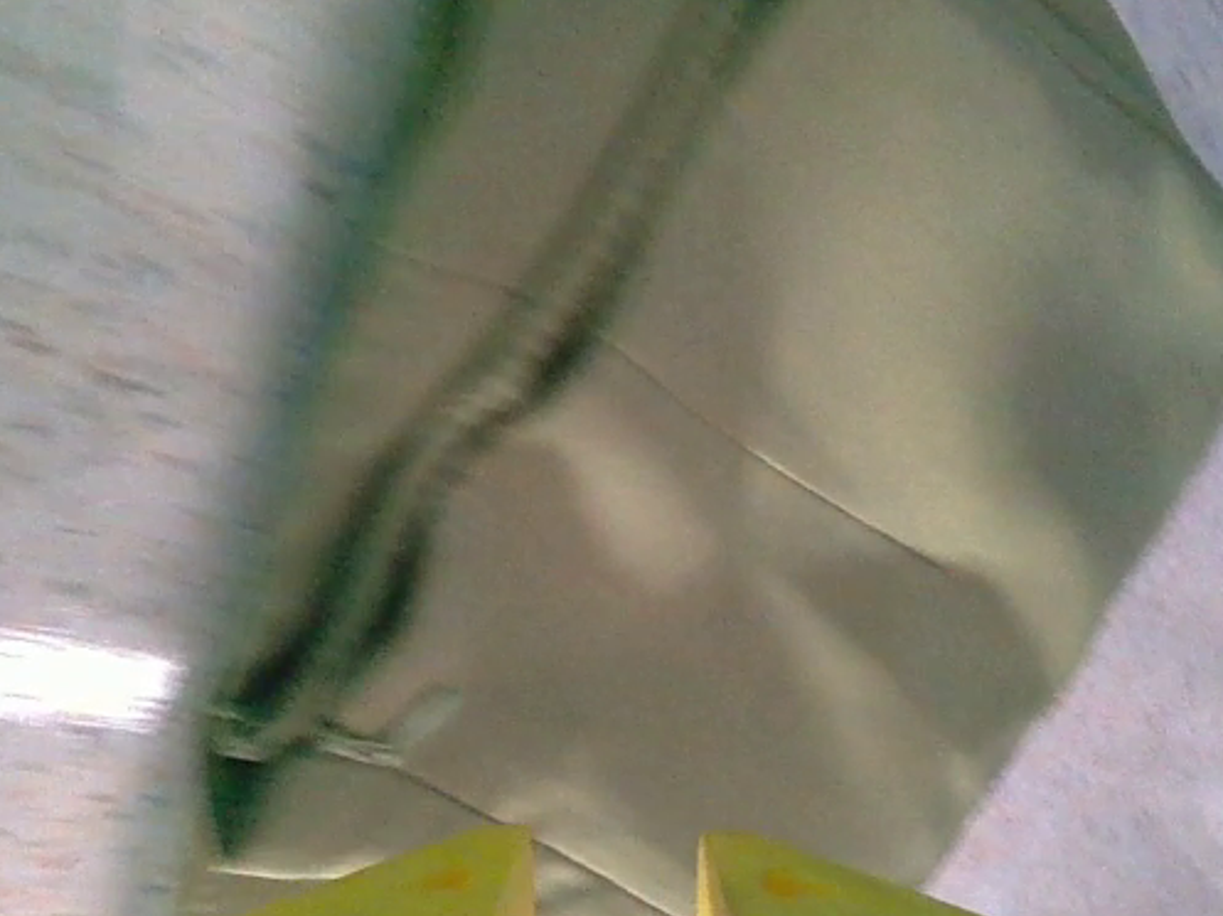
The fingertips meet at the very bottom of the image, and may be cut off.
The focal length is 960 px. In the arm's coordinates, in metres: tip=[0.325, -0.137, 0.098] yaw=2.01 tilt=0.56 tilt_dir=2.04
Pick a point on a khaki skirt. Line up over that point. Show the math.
Khaki skirt: pixel (749, 459)
Where the gripper would land: (386, 594)
Gap right in the picture ≈ 0.066 m
Gap up in the picture ≈ 0.007 m
Picture right, in the arm's axes = (cos(yaw), sin(yaw)) = (cos(2.01), sin(2.01)) = (-0.425, 0.905)
Picture up, in the arm's axes = (-sin(yaw), cos(yaw)) = (-0.905, -0.425)
Move = gap right × picture right + gap up × picture up = 0.066 × (-0.425, 0.905) + 0.007 × (-0.905, -0.425) = (-0.034, 0.057) m
Goal = tip + move = (0.325, -0.137) + (-0.034, 0.057) = (0.291, -0.080) m
Distance to move = √((-0.034)² + 0.057²) = 0.066 m
Lined up before moving (within 0.02 m)? 0.066 ≥ 0.02, so no
